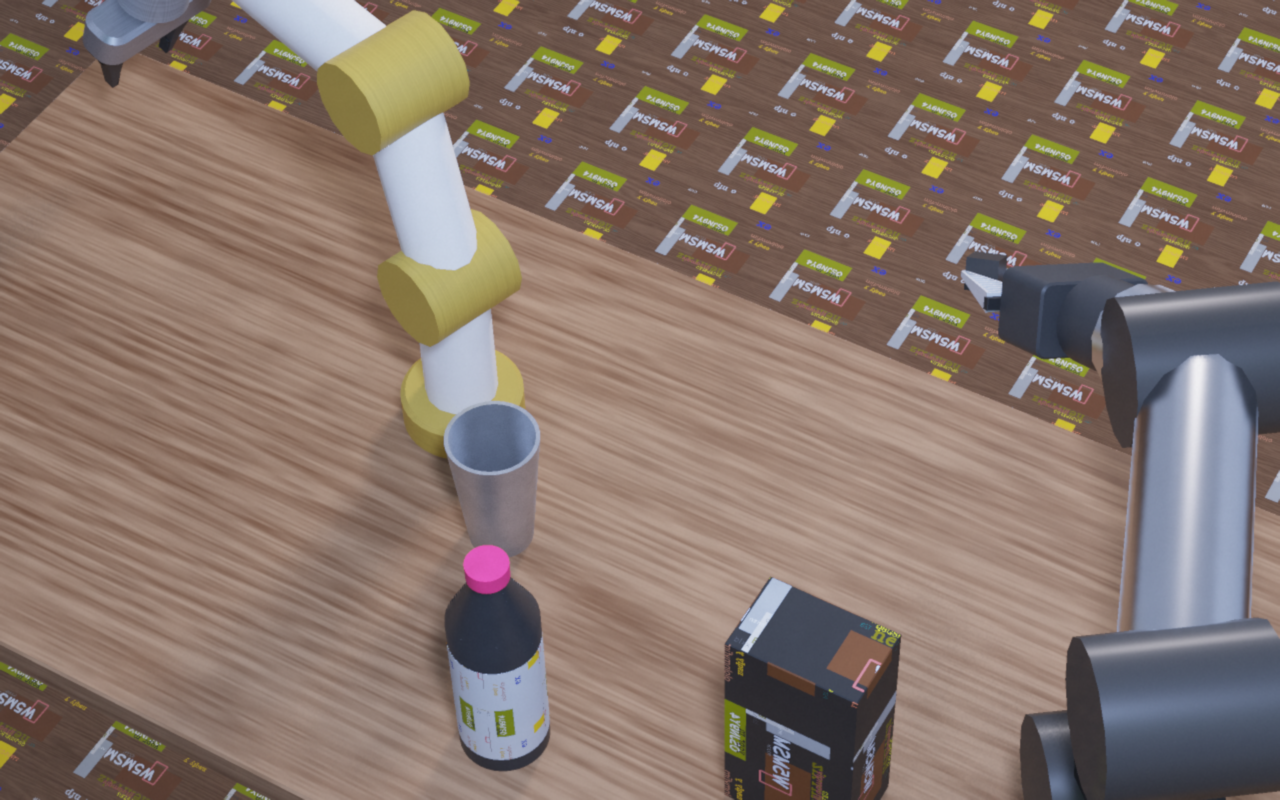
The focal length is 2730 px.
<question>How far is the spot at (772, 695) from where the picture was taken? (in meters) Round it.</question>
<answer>1.8 m or so.</answer>
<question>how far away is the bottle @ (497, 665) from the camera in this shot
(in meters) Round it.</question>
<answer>It's roughly 1.8 m from the lens.</answer>
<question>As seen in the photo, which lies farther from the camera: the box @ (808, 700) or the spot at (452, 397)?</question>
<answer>the spot at (452, 397)</answer>
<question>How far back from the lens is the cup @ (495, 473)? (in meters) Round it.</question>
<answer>It's 1.9 m away.</answer>
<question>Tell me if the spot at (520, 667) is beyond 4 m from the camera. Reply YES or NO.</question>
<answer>NO</answer>
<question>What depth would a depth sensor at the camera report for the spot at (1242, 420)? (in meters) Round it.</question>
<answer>Roughly 1.7 m.</answer>
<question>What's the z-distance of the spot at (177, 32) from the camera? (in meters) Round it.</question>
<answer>The camera is 2.3 m from the spot at (177, 32).</answer>
